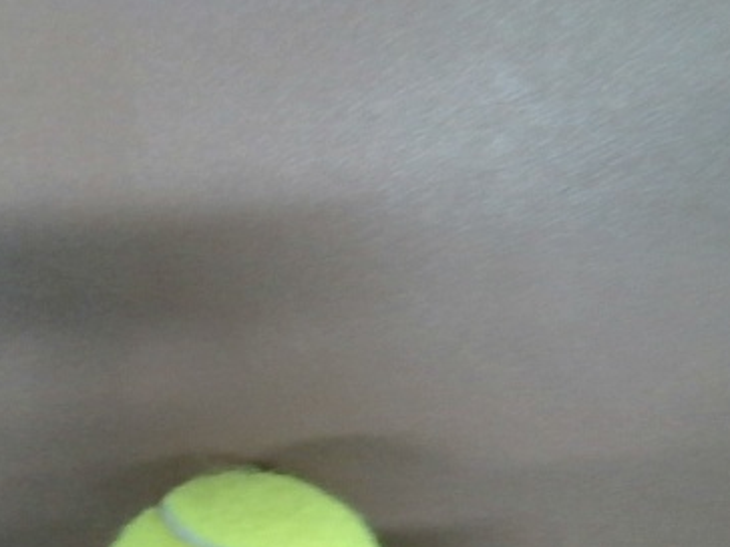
viewer distance to the spot at (562, 99) ... 186 millimeters
viewer distance to the spot at (113, 375) ... 183 millimeters
viewer distance to the spot at (77, 79) ... 177 millimeters
viewer distance to the spot at (632, 9) ... 186 millimeters
viewer distance to the spot at (35, 298) ... 180 millimeters
viewer distance to the spot at (417, 113) ... 184 millimeters
the spot at (586, 499) distance to camera ... 195 millimeters
the spot at (562, 99) ↔ the spot at (35, 298) distance ... 131 millimeters
